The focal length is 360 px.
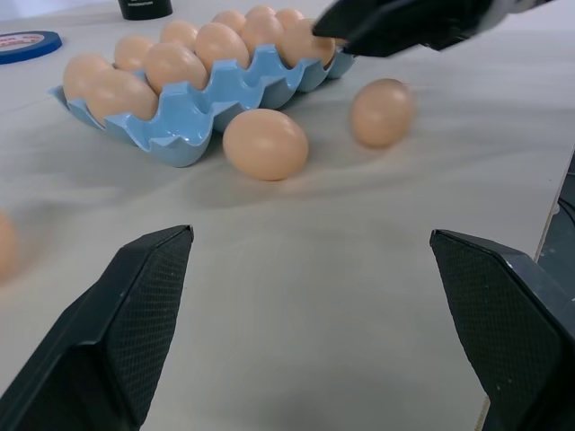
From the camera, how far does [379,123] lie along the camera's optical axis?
0.214 meters

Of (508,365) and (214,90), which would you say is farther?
(214,90)

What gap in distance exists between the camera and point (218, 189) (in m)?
0.215

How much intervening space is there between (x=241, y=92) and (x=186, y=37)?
0.071 metres

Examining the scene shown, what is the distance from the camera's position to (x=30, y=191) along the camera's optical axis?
8.87 inches

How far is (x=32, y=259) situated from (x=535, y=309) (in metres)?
0.206

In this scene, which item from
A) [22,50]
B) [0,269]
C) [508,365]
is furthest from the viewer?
[22,50]

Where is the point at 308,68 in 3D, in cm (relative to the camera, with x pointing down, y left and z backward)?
(-11.2, -1.6, -26.7)

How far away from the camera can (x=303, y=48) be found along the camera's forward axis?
0.274m

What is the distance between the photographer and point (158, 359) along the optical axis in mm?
75

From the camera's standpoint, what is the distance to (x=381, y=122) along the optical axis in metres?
0.214

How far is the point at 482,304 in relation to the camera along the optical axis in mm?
77

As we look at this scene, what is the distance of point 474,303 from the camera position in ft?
0.261

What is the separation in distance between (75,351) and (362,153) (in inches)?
8.22

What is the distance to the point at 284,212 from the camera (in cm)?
19.4

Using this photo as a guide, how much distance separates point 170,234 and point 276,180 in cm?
12.9

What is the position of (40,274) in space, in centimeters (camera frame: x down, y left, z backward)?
(2.8, 11.8, -16.8)

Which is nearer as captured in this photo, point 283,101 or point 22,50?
point 283,101

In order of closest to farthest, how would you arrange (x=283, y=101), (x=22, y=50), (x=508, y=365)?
(x=508, y=365) → (x=283, y=101) → (x=22, y=50)

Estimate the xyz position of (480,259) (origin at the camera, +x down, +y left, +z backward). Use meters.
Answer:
(0.010, -0.043, -0.078)

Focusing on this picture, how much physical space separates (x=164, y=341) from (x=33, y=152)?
0.255 m

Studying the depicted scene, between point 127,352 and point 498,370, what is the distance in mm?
72
